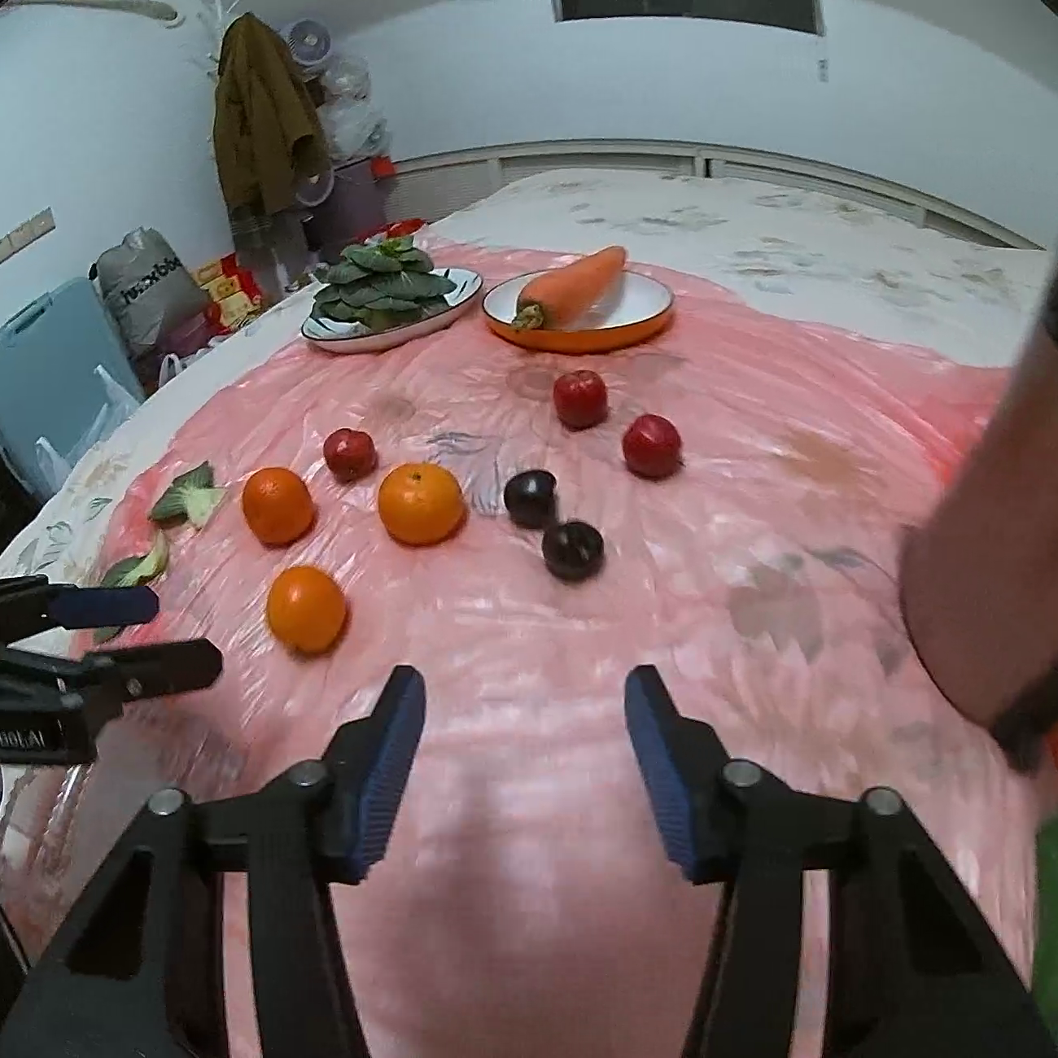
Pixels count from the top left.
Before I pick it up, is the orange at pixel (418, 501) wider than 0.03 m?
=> yes
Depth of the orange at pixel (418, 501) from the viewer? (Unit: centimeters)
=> 24.4
